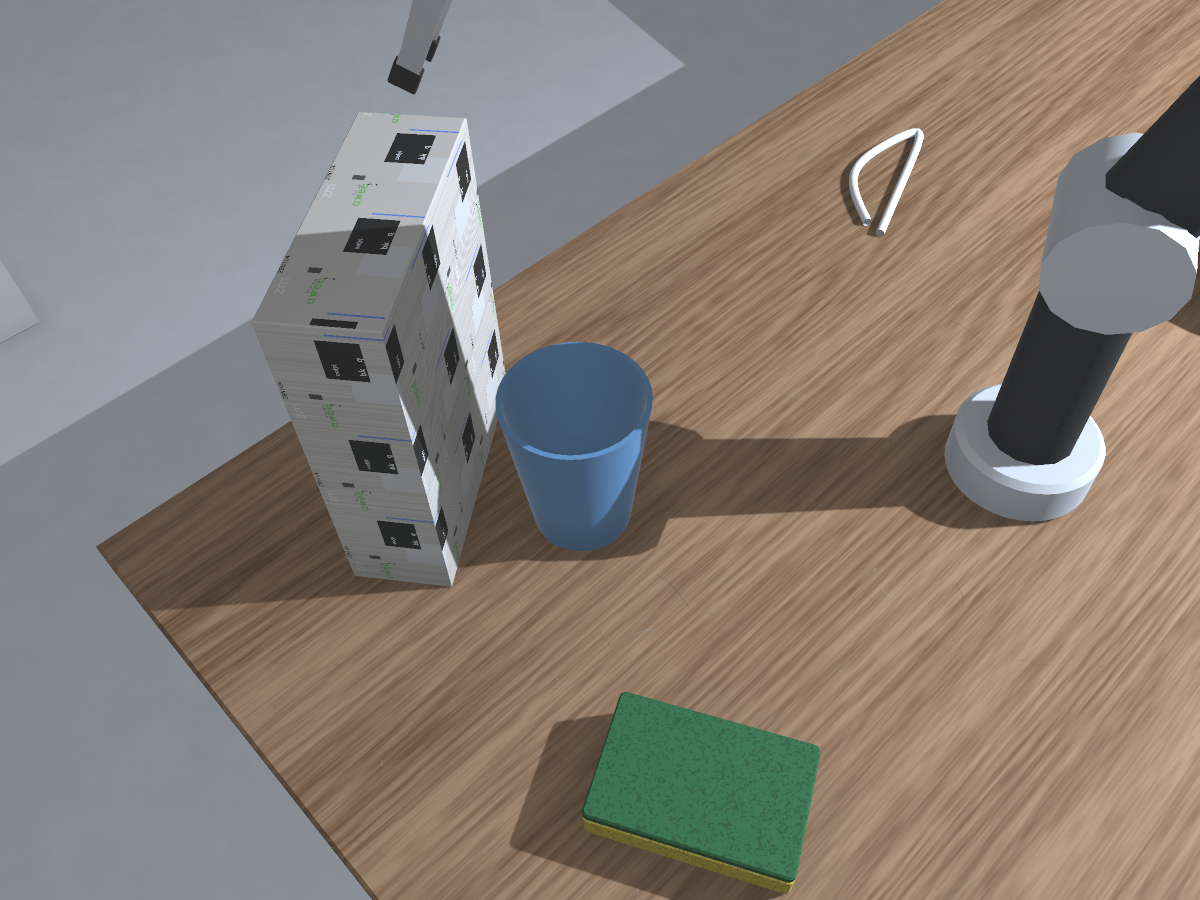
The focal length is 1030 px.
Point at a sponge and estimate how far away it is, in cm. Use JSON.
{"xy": [703, 791], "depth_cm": 50.0}
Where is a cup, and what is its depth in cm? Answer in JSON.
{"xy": [577, 420], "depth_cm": 61.9}
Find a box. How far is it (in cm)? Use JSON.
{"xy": [391, 344], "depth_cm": 45.7}
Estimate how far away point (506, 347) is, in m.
0.73
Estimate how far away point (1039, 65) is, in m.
0.93
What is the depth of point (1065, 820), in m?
0.51
